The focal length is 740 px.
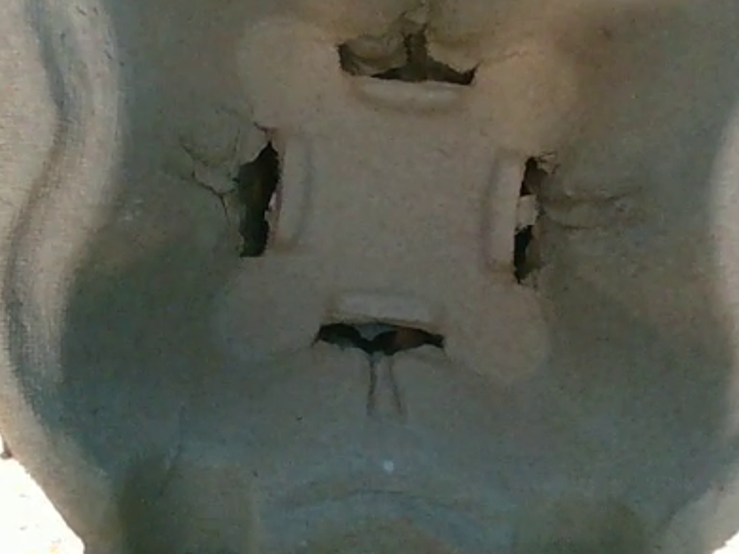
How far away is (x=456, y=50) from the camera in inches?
5.05

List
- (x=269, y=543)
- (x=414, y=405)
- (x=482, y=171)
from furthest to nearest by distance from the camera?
(x=482, y=171)
(x=414, y=405)
(x=269, y=543)

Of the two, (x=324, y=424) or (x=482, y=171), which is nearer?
(x=324, y=424)

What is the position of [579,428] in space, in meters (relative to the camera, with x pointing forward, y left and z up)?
(0.104, -0.030, -0.021)

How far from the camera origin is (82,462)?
88mm

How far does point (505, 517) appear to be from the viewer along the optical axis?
8.8 cm

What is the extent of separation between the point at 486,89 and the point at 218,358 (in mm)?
65

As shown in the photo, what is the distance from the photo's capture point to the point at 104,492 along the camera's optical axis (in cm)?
8.8

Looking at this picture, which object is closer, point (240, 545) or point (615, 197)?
point (240, 545)

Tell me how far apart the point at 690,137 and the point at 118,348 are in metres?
0.083

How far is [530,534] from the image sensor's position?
0.089 metres

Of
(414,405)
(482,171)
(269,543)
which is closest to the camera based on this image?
(269,543)

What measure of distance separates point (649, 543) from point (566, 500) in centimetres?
1.1

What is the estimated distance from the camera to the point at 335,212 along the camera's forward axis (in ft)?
0.419

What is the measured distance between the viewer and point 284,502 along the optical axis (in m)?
0.087

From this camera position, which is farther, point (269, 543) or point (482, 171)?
point (482, 171)

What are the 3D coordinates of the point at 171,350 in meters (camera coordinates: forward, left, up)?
(0.106, 0.029, -0.011)

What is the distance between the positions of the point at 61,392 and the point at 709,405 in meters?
0.081

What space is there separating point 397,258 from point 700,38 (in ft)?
0.186

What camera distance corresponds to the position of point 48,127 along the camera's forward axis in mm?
89

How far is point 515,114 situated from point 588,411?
2.13 inches

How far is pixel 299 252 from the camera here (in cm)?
12.5

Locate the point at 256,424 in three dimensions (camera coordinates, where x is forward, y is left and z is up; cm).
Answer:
(9.9, 1.5, -2.0)
